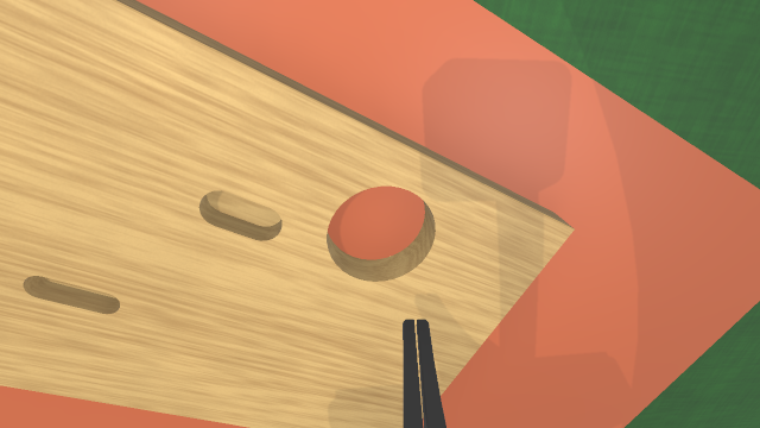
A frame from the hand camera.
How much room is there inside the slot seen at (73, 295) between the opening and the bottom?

1.0cm

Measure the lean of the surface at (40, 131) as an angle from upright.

90°

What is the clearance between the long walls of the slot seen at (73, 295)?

1.1cm

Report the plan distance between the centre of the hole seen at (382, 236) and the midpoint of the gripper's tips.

2.3cm

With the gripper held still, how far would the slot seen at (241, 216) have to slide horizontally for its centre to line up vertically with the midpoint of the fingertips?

7.0cm

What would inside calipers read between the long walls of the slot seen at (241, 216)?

1.5cm

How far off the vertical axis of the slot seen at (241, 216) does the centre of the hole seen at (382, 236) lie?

5.4cm

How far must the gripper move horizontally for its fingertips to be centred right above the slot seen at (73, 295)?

12.7cm

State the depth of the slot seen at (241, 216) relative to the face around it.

1.1cm

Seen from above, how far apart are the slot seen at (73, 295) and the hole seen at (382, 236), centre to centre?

12.0cm

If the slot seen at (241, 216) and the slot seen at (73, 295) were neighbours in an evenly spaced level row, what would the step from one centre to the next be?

7.2cm

